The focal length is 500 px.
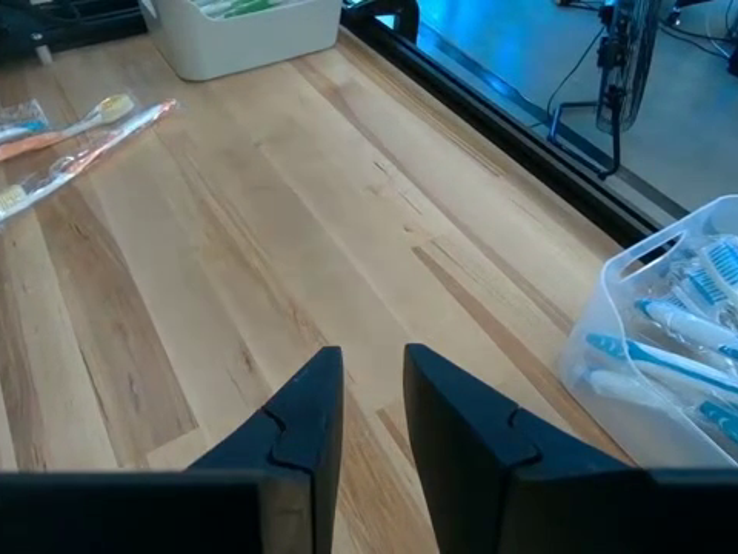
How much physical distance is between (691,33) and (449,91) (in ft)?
9.33

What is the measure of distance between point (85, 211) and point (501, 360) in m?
0.31

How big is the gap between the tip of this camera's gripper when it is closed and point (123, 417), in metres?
0.21

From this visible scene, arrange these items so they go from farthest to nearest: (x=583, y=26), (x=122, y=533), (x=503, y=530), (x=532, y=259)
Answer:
(x=583, y=26)
(x=532, y=259)
(x=503, y=530)
(x=122, y=533)

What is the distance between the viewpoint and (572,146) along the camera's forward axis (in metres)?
1.89

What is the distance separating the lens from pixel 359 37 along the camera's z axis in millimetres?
552

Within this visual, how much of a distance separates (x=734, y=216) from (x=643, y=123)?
6.841ft

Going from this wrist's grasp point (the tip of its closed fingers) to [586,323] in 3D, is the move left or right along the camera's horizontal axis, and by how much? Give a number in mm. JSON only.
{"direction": "right", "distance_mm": 122}

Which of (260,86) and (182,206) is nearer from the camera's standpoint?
(182,206)

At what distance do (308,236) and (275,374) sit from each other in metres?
0.11

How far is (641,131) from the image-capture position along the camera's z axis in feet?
6.73

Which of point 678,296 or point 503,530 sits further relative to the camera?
point 678,296

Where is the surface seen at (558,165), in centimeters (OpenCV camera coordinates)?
(15.2, -9.0, 41.1)

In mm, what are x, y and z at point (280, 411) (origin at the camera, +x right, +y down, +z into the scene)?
(-13, 20, 72)

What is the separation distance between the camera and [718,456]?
24.1cm

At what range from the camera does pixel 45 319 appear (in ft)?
0.96

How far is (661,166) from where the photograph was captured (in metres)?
1.91

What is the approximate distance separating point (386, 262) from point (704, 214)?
0.19 m

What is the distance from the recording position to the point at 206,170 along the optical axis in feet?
1.29

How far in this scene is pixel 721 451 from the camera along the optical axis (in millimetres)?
241

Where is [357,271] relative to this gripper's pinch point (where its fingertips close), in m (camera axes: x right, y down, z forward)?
(-0.011, -0.022, 0.232)

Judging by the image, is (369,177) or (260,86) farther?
(260,86)

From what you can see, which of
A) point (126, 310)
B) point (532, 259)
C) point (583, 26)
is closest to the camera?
point (126, 310)

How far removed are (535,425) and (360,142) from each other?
1.278 feet

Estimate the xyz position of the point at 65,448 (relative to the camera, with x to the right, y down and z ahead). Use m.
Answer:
(-0.159, 0.090, 0.247)

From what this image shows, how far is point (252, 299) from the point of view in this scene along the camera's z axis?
0.32m

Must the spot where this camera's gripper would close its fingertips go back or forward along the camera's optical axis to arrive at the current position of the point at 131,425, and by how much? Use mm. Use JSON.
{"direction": "forward", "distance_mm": 149}
